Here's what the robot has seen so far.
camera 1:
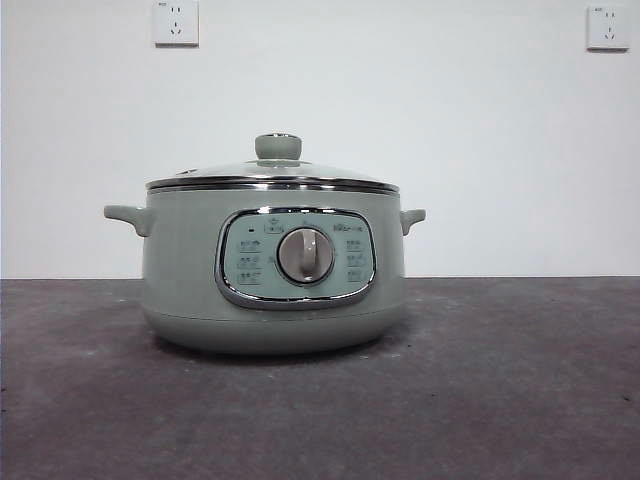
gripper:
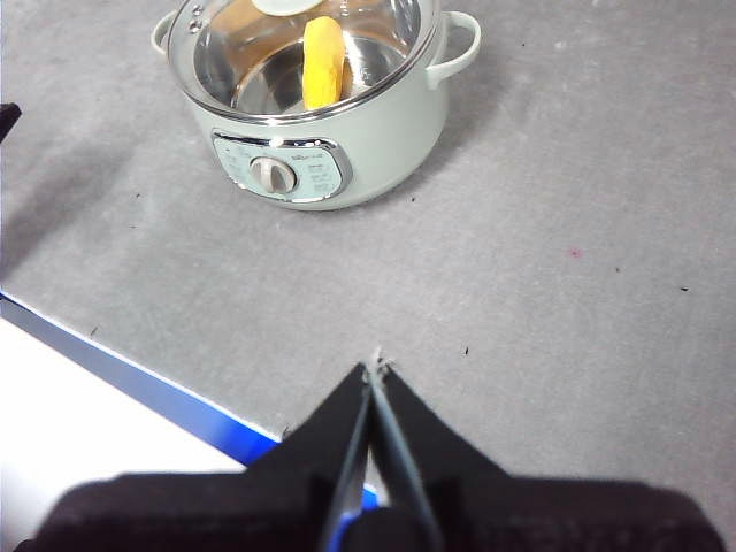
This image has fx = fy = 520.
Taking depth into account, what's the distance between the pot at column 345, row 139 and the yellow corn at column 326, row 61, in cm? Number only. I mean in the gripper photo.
12.5
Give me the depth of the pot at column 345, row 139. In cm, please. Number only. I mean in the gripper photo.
42.0
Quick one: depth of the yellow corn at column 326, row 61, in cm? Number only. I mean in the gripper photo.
49.8
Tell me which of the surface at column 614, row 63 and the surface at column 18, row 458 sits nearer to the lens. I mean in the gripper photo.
surface at column 18, row 458
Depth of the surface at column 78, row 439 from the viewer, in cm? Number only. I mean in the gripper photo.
44.1
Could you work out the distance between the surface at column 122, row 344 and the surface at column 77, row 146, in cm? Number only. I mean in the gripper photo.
27.7
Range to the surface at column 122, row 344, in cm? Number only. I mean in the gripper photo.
47.8
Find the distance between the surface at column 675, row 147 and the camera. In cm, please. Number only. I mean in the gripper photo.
49.3
